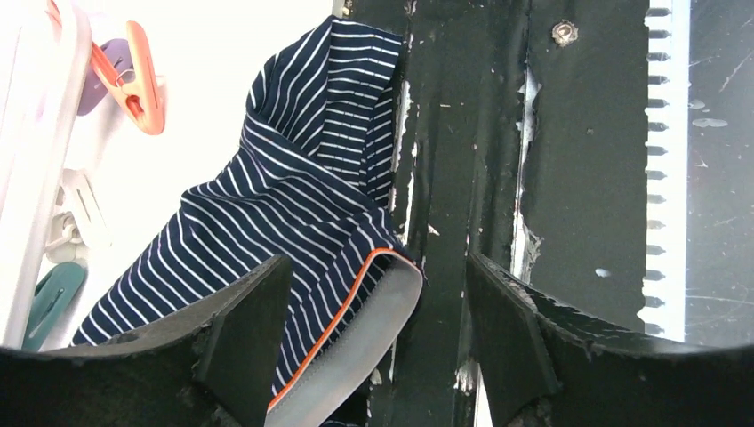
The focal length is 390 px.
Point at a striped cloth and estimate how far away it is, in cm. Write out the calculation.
Pixel: (294, 200)
Edges: (217, 177), (374, 287)
Size in pixels = √((374 - 217)² + (287 - 177)²) = 192 px
Actual size ≈ 9.4 cm
Distance from the camera = focal length · actual size / size in pixels = 390 · 9.4 / 192 = 19.1 cm
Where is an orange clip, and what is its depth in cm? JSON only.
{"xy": [134, 93], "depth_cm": 21.0}
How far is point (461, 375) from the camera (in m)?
0.170
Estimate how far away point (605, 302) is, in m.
0.159
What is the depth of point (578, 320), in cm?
8.4
